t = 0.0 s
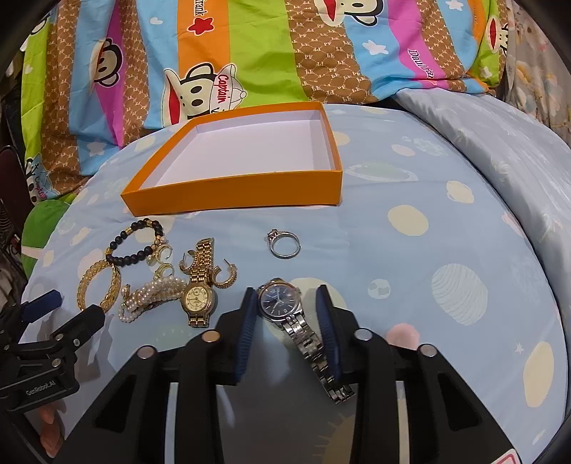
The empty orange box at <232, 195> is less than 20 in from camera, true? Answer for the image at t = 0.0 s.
yes

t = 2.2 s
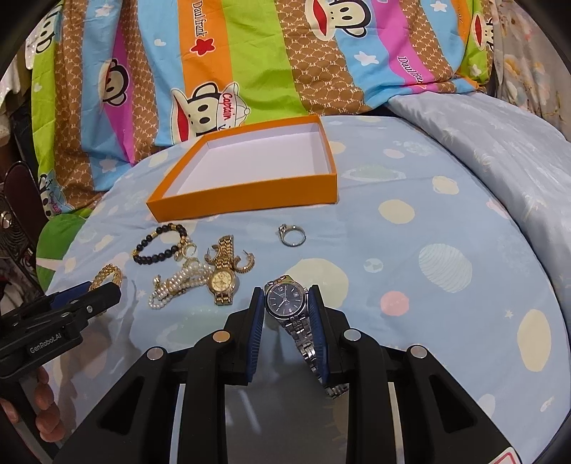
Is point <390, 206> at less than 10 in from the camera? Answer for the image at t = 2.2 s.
yes

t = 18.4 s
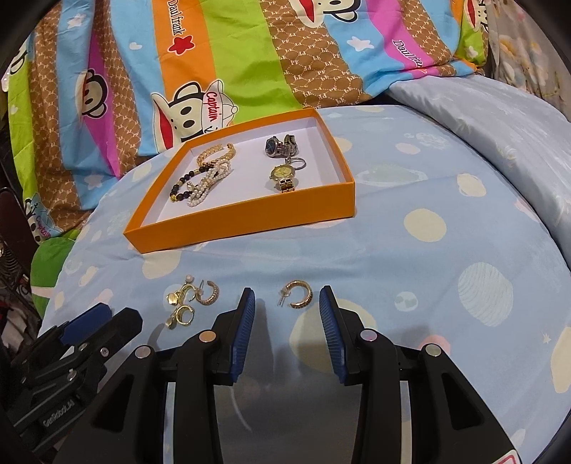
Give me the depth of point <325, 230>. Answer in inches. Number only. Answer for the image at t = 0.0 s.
6.3

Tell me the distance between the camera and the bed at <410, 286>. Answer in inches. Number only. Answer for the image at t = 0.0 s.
4.8

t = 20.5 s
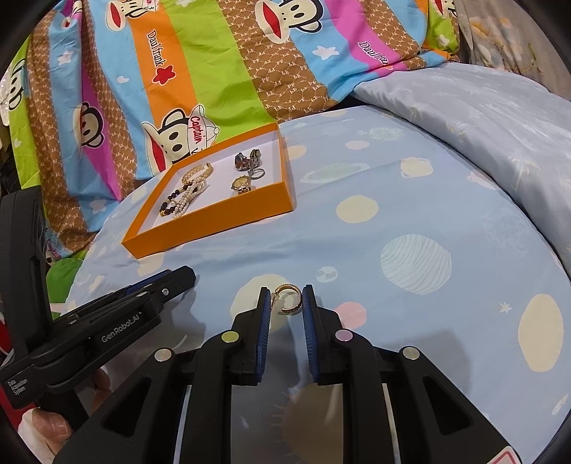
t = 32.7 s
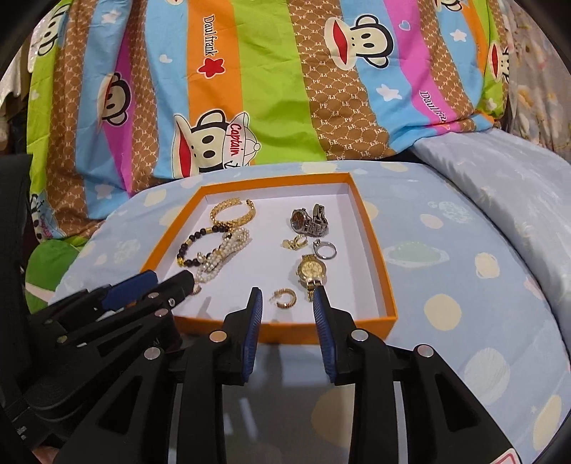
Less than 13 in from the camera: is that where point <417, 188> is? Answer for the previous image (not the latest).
yes

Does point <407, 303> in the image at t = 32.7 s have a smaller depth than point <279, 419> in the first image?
no

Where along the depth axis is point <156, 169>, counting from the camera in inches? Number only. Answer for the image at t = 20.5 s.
19.8

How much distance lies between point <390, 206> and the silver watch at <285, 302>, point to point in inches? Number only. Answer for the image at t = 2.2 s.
5.6

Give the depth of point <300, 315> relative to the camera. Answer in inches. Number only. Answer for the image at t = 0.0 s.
4.6

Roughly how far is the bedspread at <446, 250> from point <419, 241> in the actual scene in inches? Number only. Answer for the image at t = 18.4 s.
0.9

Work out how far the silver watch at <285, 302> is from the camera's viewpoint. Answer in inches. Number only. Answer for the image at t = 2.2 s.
4.7

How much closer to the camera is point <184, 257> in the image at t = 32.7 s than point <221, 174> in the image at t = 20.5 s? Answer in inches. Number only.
3.6

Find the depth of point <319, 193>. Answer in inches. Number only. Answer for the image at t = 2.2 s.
7.9

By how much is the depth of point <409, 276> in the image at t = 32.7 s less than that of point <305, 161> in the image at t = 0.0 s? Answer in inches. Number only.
2.0

